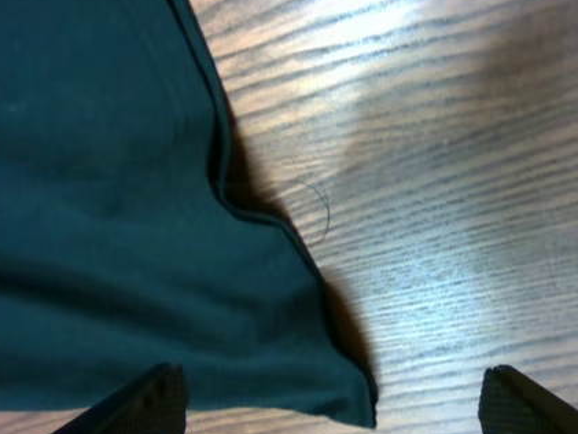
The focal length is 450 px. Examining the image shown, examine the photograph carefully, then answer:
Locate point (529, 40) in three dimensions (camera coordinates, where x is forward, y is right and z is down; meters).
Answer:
(0.128, 0.072, -0.053)

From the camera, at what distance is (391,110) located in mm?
150

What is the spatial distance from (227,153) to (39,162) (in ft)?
0.30

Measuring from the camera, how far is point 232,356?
0.22 metres

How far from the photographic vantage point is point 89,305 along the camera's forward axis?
24.2 cm

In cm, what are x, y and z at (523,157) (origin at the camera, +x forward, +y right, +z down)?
(14.3, 7.9, -2.0)

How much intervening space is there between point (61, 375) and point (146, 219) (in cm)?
14.3

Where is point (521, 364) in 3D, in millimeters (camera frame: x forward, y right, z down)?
(179, 99, 63)

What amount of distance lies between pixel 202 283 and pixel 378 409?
0.11 metres

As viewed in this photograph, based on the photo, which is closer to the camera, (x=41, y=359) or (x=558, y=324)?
(x=558, y=324)

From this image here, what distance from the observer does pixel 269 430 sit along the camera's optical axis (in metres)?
0.25

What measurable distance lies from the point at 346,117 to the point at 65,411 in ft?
0.90

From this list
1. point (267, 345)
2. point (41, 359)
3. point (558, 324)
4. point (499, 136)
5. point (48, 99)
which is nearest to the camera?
point (499, 136)

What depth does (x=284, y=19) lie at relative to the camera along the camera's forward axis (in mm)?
149

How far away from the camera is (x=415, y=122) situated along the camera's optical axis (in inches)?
5.89

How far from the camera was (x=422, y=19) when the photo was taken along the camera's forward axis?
13.5 centimetres

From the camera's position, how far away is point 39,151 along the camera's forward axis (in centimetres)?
20.6

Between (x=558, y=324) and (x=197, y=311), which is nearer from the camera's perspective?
(x=558, y=324)

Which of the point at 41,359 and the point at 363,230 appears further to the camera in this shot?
the point at 41,359

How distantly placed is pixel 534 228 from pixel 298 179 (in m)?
0.09

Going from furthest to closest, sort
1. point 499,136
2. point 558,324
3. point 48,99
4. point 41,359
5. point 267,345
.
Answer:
point 41,359 → point 267,345 → point 48,99 → point 558,324 → point 499,136

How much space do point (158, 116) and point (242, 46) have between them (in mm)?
45

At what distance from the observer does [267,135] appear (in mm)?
170
